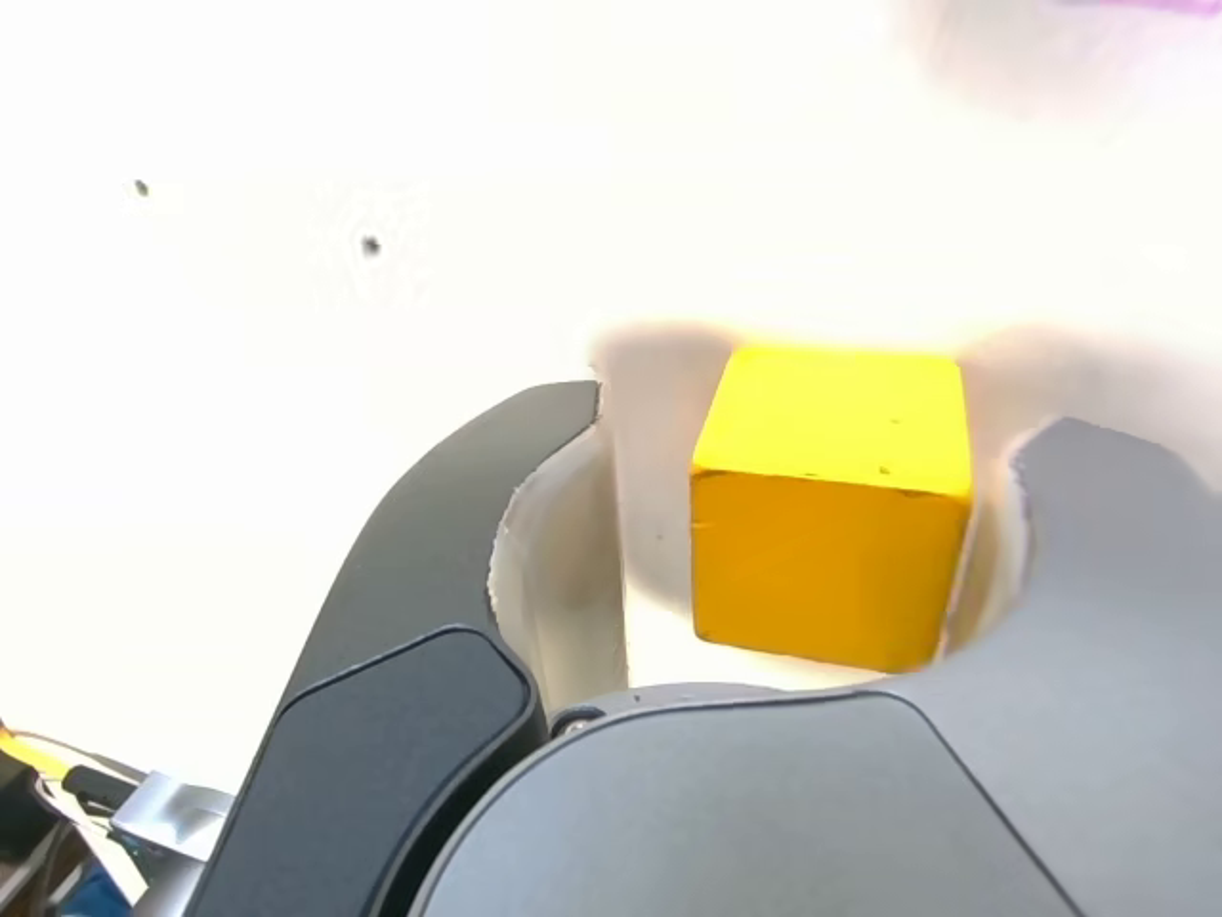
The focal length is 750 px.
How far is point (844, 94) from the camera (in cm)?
11.3
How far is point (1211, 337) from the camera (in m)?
0.117
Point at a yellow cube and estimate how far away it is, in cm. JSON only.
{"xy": [833, 453], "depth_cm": 11.1}
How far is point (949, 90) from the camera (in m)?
0.109
